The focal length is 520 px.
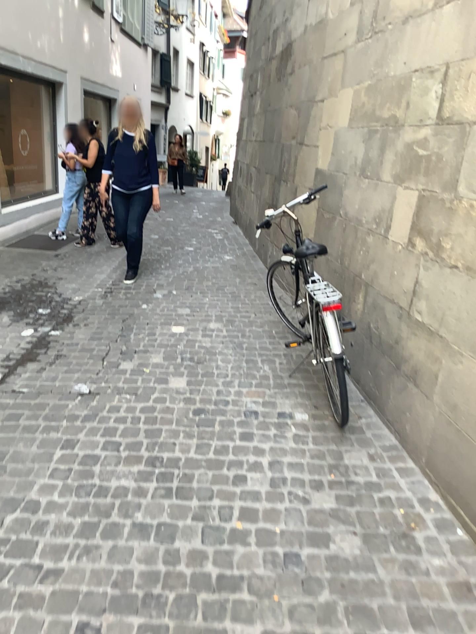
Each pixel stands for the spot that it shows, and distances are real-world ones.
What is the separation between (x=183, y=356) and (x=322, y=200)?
1.62 metres

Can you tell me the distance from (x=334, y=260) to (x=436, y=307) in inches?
54.7

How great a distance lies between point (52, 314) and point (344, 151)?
2612 millimetres

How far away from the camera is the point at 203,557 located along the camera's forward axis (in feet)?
6.24

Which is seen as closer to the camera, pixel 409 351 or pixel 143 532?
pixel 143 532

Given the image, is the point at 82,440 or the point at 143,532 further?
the point at 82,440

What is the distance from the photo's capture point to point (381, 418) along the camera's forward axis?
113 inches

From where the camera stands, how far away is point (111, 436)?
2.63 m

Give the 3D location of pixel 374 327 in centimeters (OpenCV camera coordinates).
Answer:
(80, 10, 306)

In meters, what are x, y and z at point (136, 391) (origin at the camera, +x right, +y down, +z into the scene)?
(-0.60, 0.48, 3.10)

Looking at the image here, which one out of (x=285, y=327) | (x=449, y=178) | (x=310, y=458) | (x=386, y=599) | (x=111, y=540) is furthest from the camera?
(x=285, y=327)

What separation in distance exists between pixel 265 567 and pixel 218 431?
0.92 m

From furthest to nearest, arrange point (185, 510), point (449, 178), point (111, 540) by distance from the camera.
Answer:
point (449, 178), point (185, 510), point (111, 540)

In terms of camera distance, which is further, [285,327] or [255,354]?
[285,327]

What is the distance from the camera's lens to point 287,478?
236 cm

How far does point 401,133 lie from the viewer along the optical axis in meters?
2.81

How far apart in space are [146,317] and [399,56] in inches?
102

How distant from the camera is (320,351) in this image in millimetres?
3115

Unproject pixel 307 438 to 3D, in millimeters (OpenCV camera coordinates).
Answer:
(359, 655, 2672)

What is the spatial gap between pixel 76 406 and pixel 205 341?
1.18 m

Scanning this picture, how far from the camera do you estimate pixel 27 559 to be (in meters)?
1.85

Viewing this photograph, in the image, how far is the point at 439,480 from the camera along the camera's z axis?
7.45 feet

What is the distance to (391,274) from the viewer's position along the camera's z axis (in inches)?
112
